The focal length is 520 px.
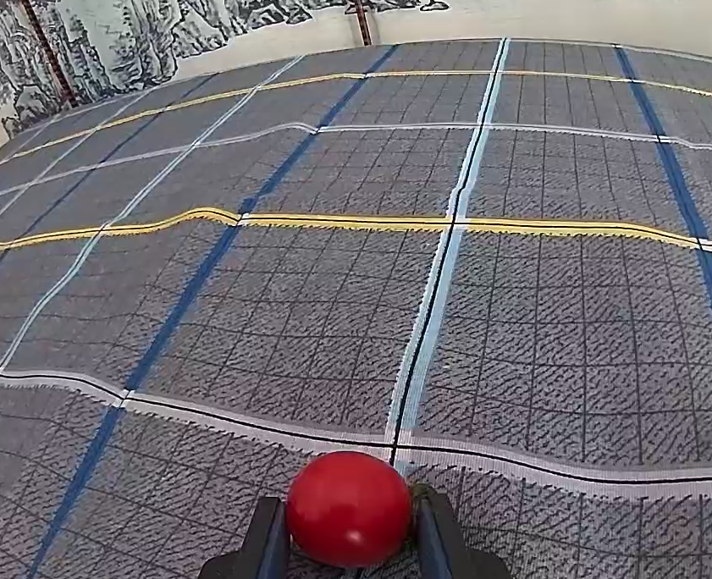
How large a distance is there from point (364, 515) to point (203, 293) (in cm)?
13.7

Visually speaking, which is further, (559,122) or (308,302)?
(559,122)

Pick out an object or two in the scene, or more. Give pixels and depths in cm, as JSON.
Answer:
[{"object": "small red tomato", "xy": [348, 508], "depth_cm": 10.4}]

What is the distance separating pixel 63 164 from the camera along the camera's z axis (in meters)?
0.440

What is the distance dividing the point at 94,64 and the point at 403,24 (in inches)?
18.35

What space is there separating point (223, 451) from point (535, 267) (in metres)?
0.128

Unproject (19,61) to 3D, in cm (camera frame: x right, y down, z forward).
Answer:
(-55.1, -41.2, 68.6)

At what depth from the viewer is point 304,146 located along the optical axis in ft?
1.016

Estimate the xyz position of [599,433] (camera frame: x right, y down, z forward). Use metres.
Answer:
(0.068, 0.038, 0.129)

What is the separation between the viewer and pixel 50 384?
191 mm

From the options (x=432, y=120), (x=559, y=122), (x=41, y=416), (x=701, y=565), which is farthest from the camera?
(x=432, y=120)

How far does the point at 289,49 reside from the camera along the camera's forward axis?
24.93 inches

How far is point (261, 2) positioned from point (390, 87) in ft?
1.149

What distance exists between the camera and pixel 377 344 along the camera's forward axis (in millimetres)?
171

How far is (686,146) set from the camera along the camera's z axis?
245mm

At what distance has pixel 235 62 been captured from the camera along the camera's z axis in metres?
0.659

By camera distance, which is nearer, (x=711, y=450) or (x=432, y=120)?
(x=711, y=450)

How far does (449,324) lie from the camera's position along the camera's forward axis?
0.173m
